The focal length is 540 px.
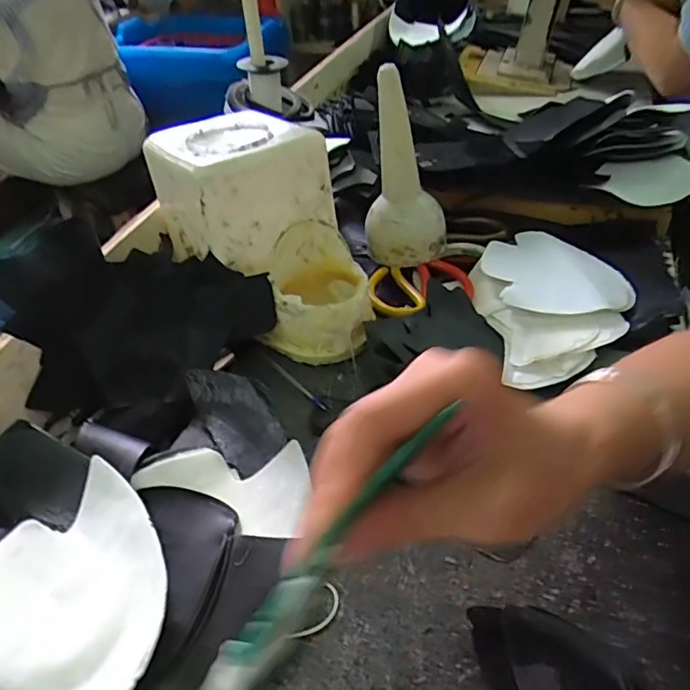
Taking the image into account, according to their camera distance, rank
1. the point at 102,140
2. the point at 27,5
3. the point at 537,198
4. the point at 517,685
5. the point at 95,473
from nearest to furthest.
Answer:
the point at 517,685 < the point at 95,473 < the point at 537,198 < the point at 27,5 < the point at 102,140

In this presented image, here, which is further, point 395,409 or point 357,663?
point 357,663

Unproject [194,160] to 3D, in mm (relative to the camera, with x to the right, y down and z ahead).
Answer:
(-133, -163, 481)

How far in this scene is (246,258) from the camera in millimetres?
507

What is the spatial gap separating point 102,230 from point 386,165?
135.2cm

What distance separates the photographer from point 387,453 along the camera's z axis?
182 mm

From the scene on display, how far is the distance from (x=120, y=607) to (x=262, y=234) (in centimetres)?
32.5

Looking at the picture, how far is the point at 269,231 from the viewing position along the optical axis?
1.678 ft

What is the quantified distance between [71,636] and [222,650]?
0.183 meters

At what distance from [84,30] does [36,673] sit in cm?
149.5

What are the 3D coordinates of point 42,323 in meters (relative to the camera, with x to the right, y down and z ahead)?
(-0.262, -0.019, 0.471)

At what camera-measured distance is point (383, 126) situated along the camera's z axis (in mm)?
553

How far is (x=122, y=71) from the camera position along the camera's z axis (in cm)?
151.9

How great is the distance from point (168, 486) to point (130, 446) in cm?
5.1

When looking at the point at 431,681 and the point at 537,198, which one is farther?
the point at 537,198

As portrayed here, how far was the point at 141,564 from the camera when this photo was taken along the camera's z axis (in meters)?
0.330

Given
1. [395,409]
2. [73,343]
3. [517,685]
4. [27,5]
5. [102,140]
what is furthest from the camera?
[102,140]

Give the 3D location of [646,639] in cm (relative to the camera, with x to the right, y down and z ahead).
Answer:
(17.4, 17.0, 31.3)

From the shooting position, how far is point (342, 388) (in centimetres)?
47.7

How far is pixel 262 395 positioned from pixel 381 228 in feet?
0.799

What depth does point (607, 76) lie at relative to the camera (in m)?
0.930

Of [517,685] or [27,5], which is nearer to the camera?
[517,685]

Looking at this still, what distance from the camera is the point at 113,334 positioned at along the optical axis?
488 millimetres
